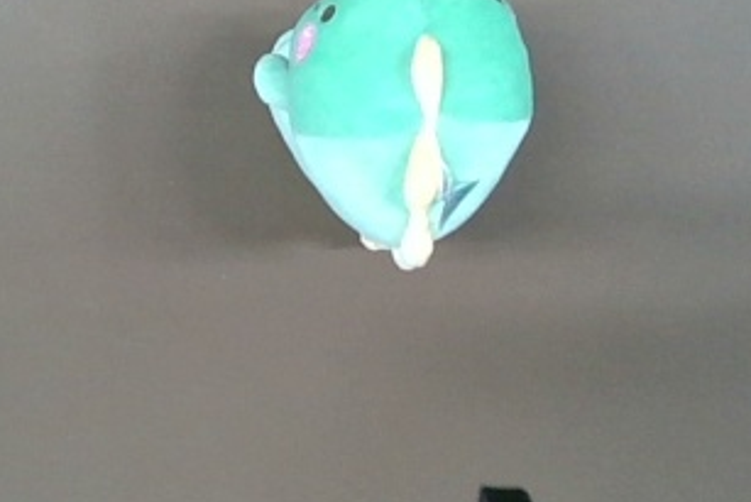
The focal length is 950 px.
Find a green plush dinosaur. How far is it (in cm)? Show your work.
Pixel: (397, 89)
Endpoints: (317, 3), (497, 183)
Apparent size = √((497 - 317)² + (183 - 3)²) = 255 px
Physical size ≈ 10.5 cm
Distance from the camera = focal length × physical size / apparent size = 950 × 10.5 / 255 = 39.1 cm
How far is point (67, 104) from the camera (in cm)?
55.0
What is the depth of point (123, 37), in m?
0.544
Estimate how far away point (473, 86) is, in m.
0.371
